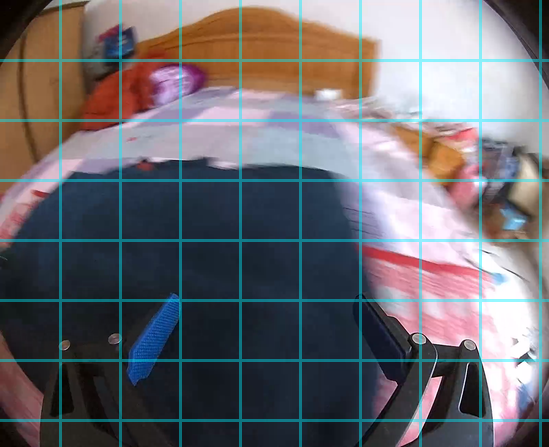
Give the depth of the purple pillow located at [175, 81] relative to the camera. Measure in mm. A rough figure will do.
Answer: About 985mm.
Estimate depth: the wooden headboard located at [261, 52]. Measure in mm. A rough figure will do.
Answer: 1108mm, roughly.
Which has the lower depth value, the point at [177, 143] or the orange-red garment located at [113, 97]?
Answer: Closer: the point at [177, 143]
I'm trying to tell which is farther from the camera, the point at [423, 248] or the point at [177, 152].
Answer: That's the point at [177, 152].
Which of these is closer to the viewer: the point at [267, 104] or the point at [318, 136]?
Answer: The point at [318, 136] is closer to the camera.
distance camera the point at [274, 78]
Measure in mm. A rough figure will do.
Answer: Approximately 1231mm.
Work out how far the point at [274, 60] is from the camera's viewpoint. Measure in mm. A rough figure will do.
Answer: The camera is 1141mm from the point at [274, 60].
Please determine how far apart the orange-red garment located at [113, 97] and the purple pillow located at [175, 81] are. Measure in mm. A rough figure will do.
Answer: Estimated: 406mm.
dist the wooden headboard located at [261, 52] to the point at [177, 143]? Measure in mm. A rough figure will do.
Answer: roughly 1180mm
